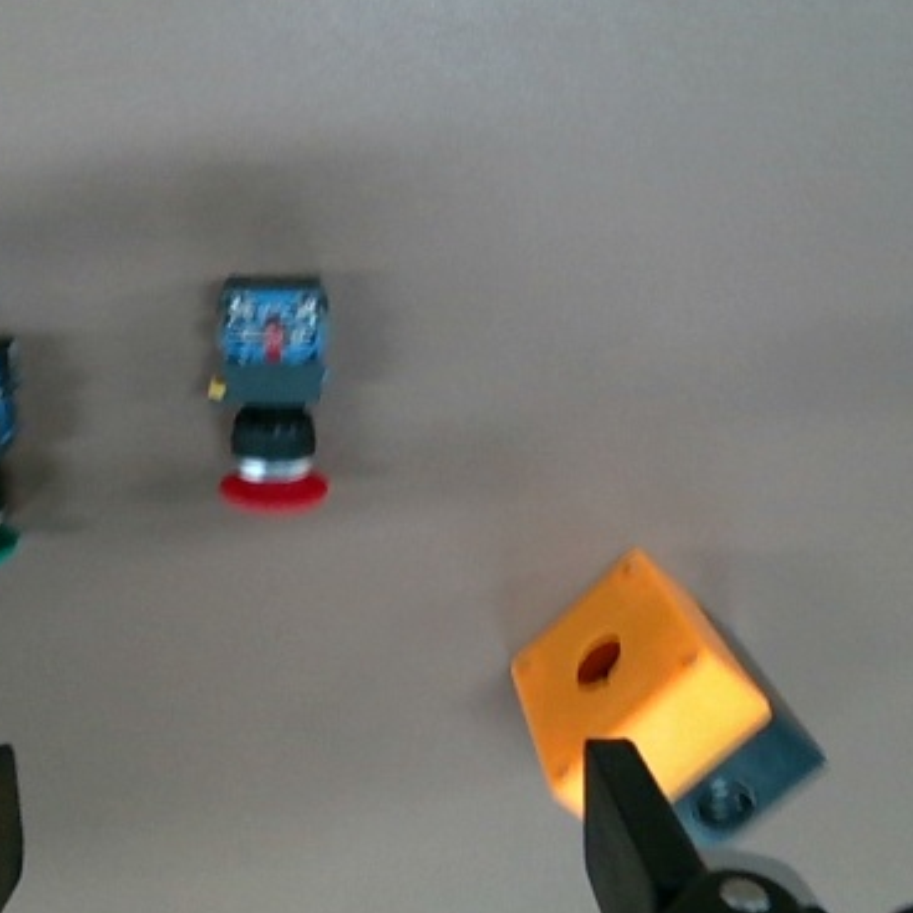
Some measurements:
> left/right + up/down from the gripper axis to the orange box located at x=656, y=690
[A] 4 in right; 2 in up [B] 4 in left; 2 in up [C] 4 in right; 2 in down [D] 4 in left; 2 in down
[C] 4 in right; 2 in down
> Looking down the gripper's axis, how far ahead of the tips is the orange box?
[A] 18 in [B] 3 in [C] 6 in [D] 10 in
[C] 6 in
